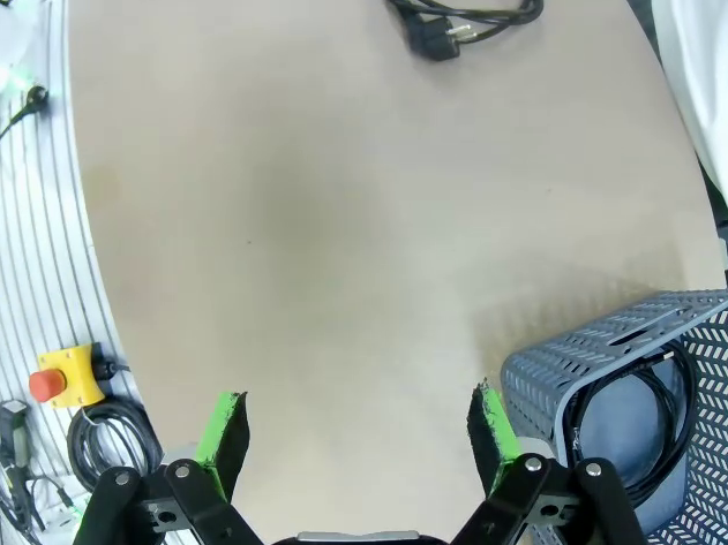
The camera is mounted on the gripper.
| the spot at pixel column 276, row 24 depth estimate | 32.2 cm |
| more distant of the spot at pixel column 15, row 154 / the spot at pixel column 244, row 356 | the spot at pixel column 15, row 154 |
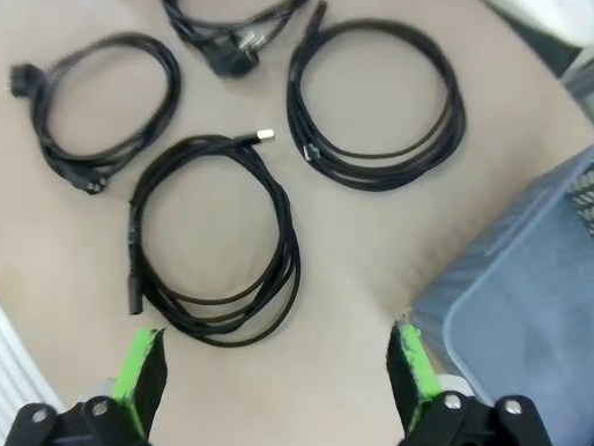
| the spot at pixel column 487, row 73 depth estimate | 37.7 cm |
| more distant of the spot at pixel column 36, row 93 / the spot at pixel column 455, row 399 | the spot at pixel column 36, row 93 |
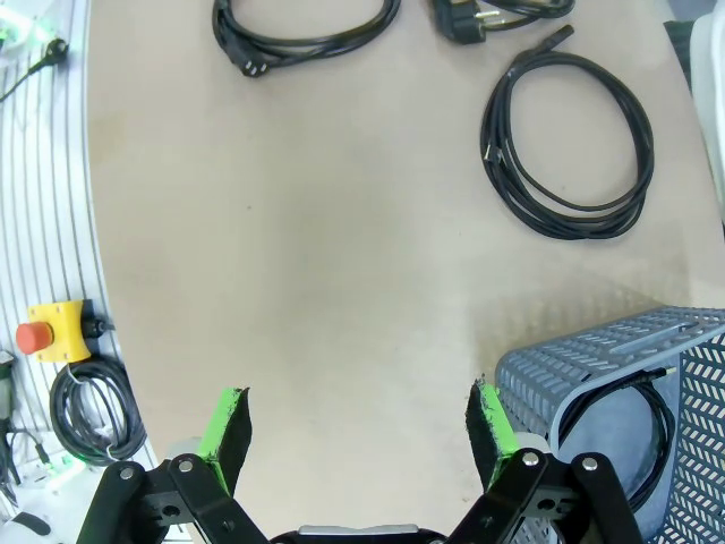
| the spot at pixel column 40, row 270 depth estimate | 44.6 cm |
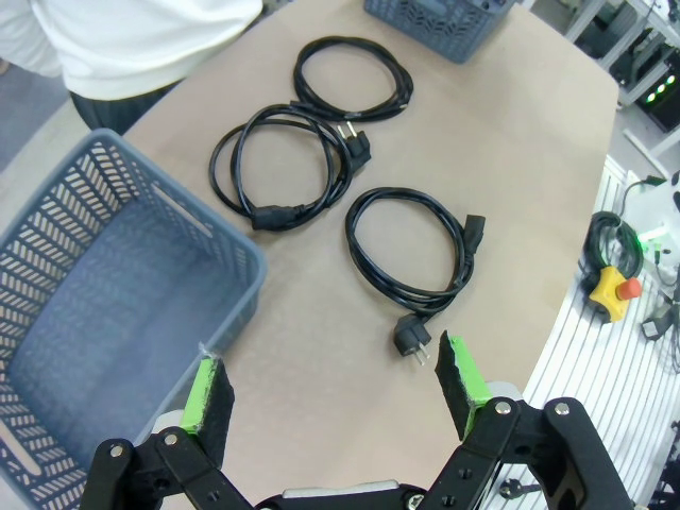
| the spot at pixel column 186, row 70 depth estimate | 47.5 cm |
